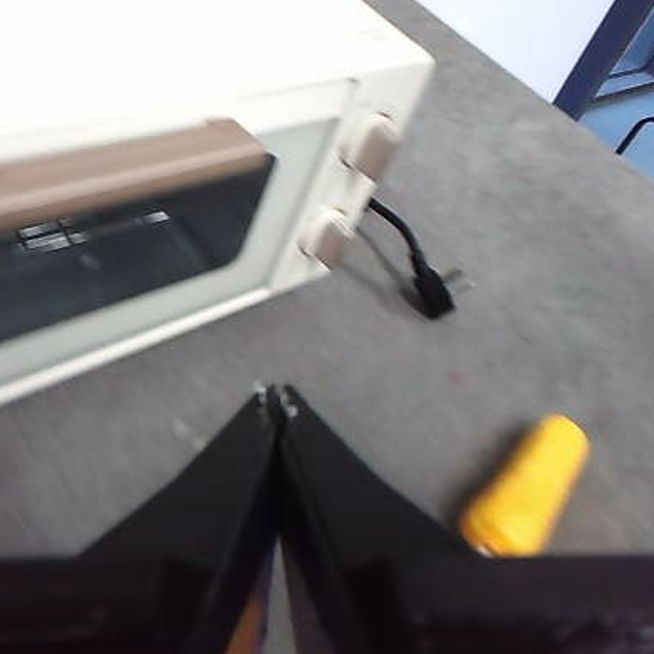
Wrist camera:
Find: distance between gripper tips and the oven at [46, 173].
(A) 33 mm (B) 198 mm (C) 60 mm (D) 109 mm
Answer: (B) 198 mm
